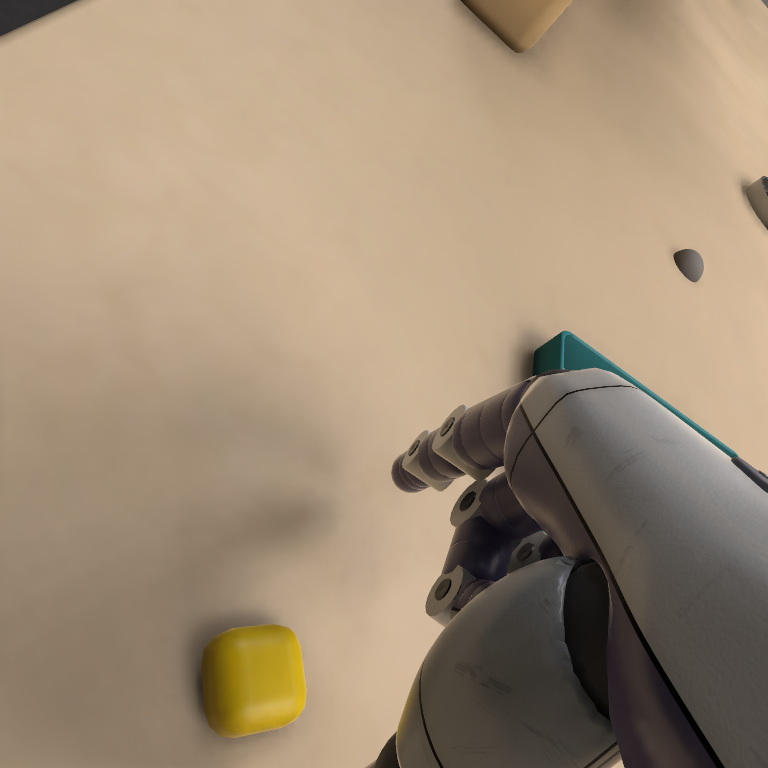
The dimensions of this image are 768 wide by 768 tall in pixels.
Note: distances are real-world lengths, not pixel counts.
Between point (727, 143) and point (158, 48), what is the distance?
75.9cm

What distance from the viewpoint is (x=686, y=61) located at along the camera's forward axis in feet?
2.97

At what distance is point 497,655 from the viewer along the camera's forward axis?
0.09 metres

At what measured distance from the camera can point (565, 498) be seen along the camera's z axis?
0.11m

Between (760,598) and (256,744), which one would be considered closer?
(760,598)

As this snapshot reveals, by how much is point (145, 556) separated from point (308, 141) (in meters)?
0.22

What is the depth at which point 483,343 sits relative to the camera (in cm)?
33.3

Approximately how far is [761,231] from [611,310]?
0.41 meters

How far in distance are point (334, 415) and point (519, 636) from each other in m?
0.17

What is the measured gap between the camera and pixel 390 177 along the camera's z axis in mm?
355

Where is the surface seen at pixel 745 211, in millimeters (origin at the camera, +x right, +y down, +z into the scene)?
(396, -189, 723)

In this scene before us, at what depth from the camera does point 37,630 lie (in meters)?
0.17

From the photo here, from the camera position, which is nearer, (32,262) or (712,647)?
(712,647)

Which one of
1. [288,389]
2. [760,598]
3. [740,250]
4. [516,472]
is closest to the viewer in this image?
[760,598]

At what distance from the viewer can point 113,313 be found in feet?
0.73

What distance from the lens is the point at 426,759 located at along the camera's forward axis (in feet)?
0.33

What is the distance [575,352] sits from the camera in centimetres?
35.5

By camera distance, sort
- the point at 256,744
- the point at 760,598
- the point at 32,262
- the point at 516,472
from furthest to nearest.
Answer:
1. the point at 32,262
2. the point at 256,744
3. the point at 516,472
4. the point at 760,598

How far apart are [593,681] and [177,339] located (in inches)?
7.20

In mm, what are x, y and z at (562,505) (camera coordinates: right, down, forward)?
(29, 20, 108)

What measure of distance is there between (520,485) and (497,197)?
0.32 metres

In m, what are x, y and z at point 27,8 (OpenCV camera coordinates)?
(-0.772, -0.813, 1.430)

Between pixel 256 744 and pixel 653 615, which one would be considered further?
pixel 256 744
